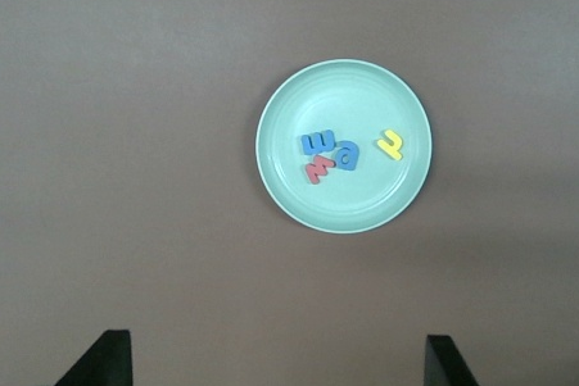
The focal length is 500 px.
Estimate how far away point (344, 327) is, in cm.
62.6
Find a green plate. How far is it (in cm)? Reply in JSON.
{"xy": [351, 98], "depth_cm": 57.8}
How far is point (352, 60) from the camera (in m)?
0.548
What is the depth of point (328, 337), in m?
0.628
